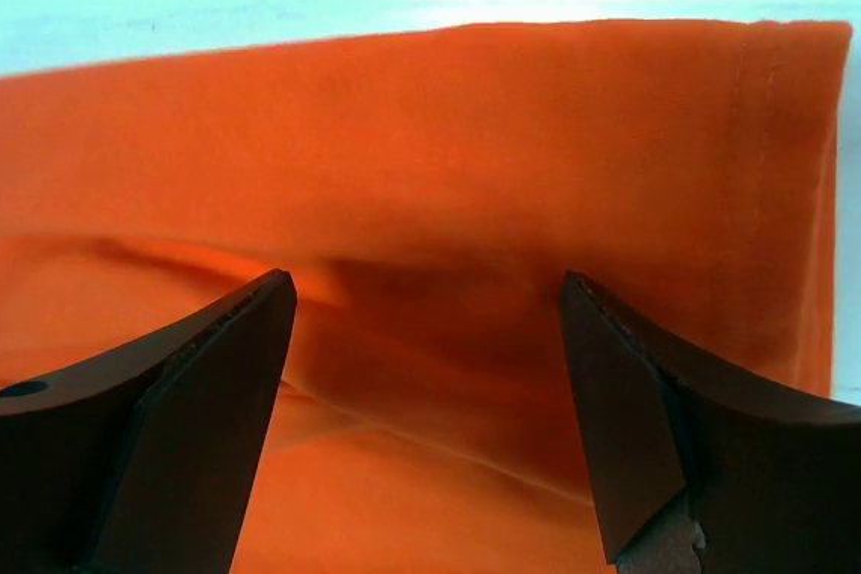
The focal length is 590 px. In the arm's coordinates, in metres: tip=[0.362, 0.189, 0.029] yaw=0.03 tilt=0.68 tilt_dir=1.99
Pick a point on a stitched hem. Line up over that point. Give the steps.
Stitched hem: at (753, 152)
Where the gripper would land: (437, 276)
Error right in the image ≈ 0.072 m
Error up in the image ≈ 0.036 m
Image right, in the arm's axes = (cos(yaw), sin(yaw)) = (cos(0.03), sin(0.03)) = (1.000, 0.030)
Image up, in the arm's axes = (-sin(yaw), cos(yaw)) = (-0.030, 1.000)
Move = error right × image right + error up × image up = 0.072 × (1.000, 0.030) + 0.036 × (-0.030, 1.000) = (0.071, 0.038) m
Target = tip + move = (0.362, 0.189) + (0.071, 0.038) = (0.433, 0.227) m
Length of the move = √(0.071² + 0.038²) = 0.081 m
Lined up before moving (within 0.02 m)? 0.081 ≥ 0.02, so no
